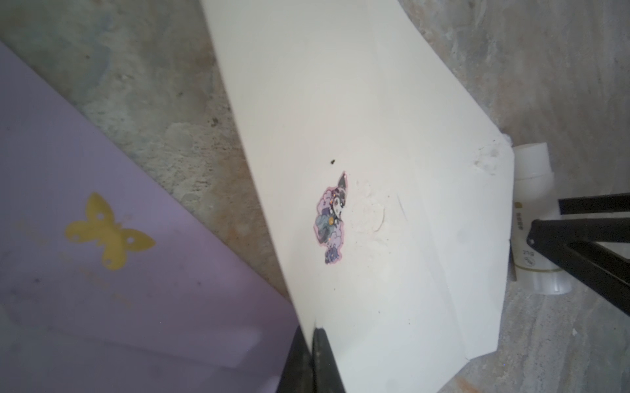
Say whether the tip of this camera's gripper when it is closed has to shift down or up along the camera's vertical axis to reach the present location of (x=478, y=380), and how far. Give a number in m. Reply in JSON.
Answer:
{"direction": "down", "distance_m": 0.056}

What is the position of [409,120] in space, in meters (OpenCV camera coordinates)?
(0.061, -0.048, 0.126)

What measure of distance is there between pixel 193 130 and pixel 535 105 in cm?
24.6

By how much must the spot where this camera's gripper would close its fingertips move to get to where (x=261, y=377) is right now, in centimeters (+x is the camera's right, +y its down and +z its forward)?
(-1.8, 1.9, 0.3)

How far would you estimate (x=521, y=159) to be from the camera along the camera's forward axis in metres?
0.147

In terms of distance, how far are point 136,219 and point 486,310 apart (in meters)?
0.208

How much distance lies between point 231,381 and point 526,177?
20.6 cm

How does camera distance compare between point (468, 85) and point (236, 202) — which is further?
point (468, 85)

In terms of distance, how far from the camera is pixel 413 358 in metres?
0.126

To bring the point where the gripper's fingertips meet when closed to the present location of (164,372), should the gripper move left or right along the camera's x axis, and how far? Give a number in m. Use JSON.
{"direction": "left", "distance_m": 0.053}

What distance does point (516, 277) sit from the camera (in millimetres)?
160

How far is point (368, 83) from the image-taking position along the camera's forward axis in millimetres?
115

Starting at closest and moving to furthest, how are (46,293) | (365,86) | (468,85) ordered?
(46,293) < (365,86) < (468,85)

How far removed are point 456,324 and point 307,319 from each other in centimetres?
10.4

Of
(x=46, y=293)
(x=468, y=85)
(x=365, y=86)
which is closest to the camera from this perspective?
(x=46, y=293)

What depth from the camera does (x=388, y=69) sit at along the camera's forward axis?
4.78 inches

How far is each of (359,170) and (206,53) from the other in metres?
0.084

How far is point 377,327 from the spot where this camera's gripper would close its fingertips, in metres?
0.046

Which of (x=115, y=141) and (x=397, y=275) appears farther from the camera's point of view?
(x=397, y=275)

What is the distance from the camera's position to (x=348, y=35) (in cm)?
11.0

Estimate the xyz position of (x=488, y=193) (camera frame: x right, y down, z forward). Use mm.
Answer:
(124, -10, 148)

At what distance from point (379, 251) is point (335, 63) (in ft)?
0.301

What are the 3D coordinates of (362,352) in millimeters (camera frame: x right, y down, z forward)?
(30, 69, 113)

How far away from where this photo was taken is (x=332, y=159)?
10.6 cm

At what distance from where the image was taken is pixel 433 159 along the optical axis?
0.433ft

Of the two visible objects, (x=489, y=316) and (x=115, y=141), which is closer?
(x=115, y=141)

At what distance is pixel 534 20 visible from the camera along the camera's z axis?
0.173 metres
